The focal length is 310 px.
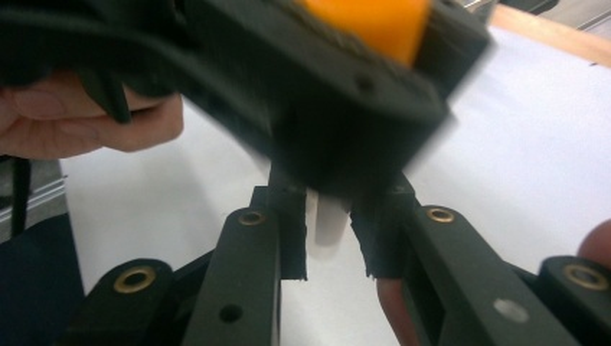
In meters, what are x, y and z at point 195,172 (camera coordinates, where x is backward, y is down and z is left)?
(-0.271, 0.000, 0.095)

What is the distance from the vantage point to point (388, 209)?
0.094 m

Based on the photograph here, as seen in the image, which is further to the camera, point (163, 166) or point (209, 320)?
point (163, 166)

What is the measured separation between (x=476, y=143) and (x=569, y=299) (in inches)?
8.82

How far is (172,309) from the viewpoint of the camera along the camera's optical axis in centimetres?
6.8

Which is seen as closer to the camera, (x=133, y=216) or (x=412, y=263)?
(x=412, y=263)

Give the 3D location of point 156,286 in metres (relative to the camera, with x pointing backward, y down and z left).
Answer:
(-0.068, 0.025, 0.032)

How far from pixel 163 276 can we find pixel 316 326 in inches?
5.48

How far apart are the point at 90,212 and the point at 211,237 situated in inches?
4.31

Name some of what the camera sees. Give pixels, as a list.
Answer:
- clear tube (326, 219)

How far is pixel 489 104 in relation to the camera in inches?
11.58

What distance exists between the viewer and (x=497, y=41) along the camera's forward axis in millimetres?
360

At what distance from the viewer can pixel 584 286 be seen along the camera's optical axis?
69 mm

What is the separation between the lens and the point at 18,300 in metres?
0.240

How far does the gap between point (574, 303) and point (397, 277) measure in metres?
0.045

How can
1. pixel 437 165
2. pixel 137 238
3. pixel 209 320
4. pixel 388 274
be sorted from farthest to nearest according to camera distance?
1. pixel 437 165
2. pixel 137 238
3. pixel 388 274
4. pixel 209 320

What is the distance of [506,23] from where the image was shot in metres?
0.427

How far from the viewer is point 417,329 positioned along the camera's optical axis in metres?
0.086
